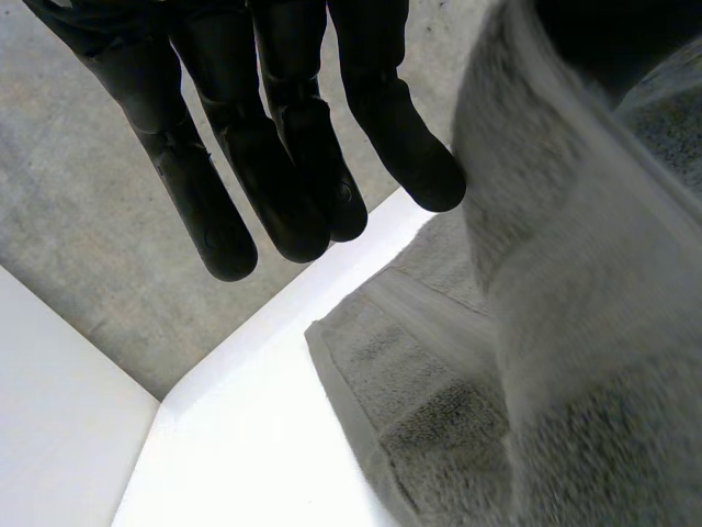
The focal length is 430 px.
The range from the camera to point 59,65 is 0.536 m.
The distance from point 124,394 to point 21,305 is 0.169 m.
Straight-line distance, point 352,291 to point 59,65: 0.472 m.
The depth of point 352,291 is 0.436 m.
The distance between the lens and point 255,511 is 0.253 m.
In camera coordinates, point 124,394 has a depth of 0.573 m.
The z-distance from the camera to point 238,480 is 0.294 m.
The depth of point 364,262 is 0.489 m.
